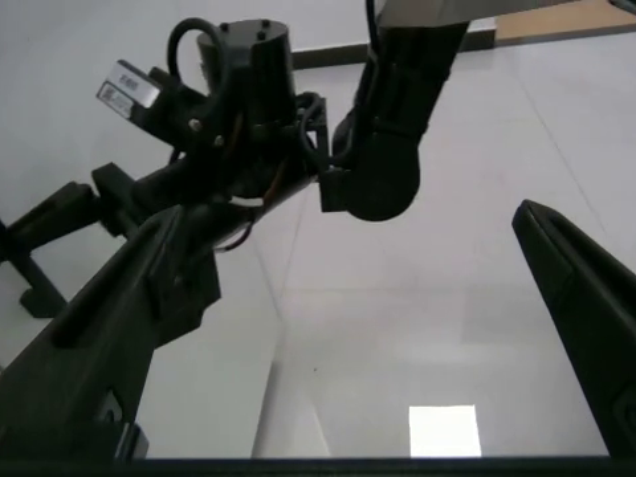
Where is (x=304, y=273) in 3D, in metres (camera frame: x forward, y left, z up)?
(1.092, 0.036, -0.089)

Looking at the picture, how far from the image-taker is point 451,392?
0.797 metres

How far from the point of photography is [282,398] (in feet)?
2.814

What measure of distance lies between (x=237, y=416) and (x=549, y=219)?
0.624 meters

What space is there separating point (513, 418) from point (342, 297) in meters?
0.424

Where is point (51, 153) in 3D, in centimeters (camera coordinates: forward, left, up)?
(34.2, 21.0, 6.7)

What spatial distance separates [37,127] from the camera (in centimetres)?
33.2

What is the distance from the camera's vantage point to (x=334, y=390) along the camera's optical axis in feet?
2.780

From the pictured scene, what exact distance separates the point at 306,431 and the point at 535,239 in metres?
0.774

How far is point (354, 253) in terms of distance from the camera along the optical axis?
1102 mm

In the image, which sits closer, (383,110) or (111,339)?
(111,339)

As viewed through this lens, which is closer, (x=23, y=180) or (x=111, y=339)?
(x=111, y=339)

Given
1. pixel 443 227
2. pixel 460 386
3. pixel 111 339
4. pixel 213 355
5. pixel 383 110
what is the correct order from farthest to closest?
pixel 443 227
pixel 460 386
pixel 213 355
pixel 383 110
pixel 111 339

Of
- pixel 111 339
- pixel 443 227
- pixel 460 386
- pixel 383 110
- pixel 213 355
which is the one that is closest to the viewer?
pixel 111 339

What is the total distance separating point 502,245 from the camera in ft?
3.425

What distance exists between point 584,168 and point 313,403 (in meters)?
0.985

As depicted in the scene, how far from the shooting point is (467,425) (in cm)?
74.8

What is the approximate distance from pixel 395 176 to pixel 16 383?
272 mm

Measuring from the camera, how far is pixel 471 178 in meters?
1.257

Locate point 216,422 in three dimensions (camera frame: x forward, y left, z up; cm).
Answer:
(57.9, 13.7, -24.6)

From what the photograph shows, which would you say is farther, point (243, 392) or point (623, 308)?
point (243, 392)

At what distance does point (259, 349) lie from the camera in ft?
2.452

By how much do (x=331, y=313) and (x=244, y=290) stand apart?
32.7 centimetres
